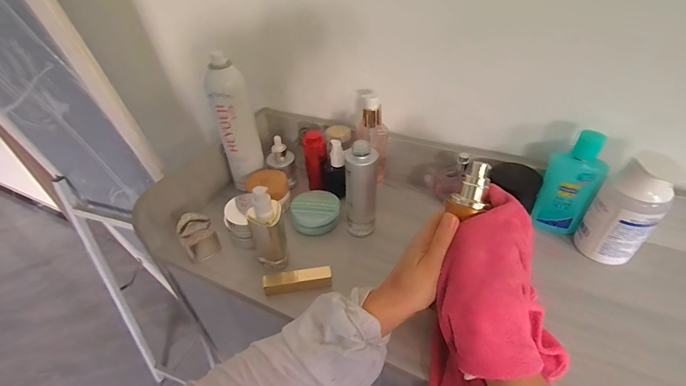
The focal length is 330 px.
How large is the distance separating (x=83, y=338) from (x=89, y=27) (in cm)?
116.6

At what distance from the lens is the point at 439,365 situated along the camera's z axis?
33.5 cm

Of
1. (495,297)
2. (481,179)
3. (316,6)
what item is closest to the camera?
(495,297)

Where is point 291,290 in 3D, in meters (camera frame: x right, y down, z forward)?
(-0.066, 0.124, 0.421)

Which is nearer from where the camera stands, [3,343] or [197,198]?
[197,198]

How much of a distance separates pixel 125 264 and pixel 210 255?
1.376 meters

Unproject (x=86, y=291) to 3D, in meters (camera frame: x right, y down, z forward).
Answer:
(-1.064, 0.408, 1.376)

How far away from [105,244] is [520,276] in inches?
67.72

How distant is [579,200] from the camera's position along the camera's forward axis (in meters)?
0.433

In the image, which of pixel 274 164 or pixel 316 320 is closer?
pixel 316 320

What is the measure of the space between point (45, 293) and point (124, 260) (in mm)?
375

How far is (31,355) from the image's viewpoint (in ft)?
4.108

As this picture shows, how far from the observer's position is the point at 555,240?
46.1 centimetres

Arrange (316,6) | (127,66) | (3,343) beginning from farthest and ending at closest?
(3,343)
(127,66)
(316,6)

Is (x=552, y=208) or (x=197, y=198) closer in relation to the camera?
(x=552, y=208)

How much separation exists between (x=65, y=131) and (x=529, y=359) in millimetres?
792

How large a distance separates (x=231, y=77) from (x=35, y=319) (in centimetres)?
147.4

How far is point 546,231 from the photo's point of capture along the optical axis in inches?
18.52

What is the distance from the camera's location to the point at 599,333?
378 millimetres

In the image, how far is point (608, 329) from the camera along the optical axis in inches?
15.00

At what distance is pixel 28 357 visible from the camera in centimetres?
124.7

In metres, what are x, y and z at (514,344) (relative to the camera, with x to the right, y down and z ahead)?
(0.145, 0.129, 0.281)

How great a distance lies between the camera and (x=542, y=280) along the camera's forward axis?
423mm
